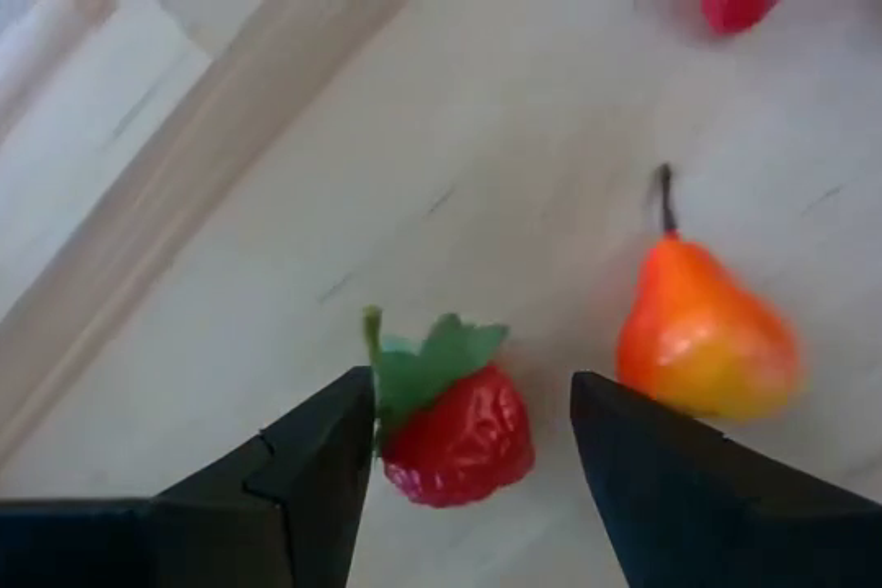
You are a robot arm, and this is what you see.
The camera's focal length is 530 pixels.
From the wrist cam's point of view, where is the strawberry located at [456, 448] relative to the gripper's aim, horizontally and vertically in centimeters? 0.4 left; 0.5 down
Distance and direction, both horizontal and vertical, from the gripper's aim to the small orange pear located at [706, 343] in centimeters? 3.7 right; 1.8 up
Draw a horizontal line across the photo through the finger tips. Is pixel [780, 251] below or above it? above
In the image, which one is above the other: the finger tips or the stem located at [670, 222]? the stem located at [670, 222]
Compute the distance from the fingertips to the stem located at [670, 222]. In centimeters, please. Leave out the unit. 5.4
